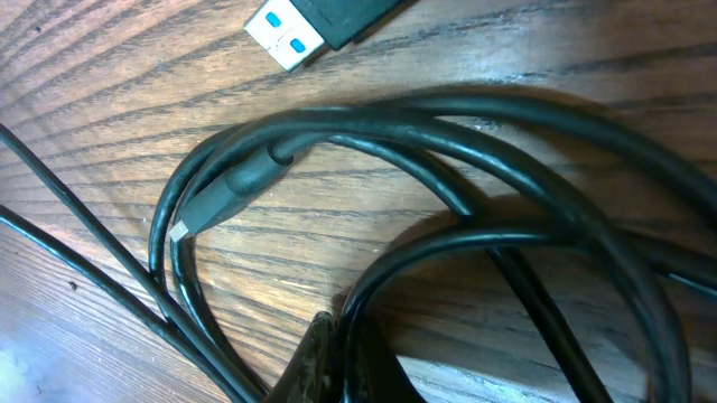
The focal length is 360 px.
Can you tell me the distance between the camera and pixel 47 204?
0.554 feet

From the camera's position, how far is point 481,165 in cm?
6.0

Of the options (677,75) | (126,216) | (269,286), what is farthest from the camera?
(126,216)

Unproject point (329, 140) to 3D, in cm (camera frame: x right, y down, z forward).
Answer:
(-0.5, -1.2, 7.5)

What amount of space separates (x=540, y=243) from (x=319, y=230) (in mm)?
50

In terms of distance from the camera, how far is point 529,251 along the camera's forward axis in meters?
0.07

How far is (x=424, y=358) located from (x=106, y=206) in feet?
0.43

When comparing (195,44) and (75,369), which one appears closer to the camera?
(195,44)

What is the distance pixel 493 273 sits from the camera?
0.240ft

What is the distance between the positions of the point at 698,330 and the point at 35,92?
0.659 ft

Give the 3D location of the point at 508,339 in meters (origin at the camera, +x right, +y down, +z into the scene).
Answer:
(0.033, 0.030, 0.077)

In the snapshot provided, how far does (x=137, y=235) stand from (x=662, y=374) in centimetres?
15.6

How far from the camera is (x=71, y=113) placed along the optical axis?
0.419ft

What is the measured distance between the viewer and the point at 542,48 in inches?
2.17

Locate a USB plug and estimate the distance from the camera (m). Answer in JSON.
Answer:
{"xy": [294, 27], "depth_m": 0.063}

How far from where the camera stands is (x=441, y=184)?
6.8cm

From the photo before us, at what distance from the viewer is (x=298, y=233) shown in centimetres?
9.5

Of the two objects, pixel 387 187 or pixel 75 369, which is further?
pixel 75 369
